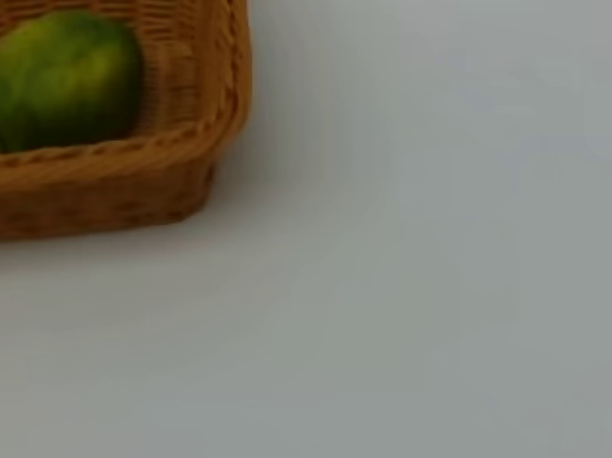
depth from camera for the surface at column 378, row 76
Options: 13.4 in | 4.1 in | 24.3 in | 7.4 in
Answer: 24.3 in
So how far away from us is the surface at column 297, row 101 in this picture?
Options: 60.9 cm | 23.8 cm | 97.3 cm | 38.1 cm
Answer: 60.9 cm
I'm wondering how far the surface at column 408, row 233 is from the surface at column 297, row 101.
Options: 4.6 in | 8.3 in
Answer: 4.6 in
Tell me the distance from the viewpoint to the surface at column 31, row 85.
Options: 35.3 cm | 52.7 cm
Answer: 52.7 cm
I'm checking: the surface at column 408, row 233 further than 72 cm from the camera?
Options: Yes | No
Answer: No
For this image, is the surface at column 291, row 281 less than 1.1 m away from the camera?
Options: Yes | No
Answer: Yes
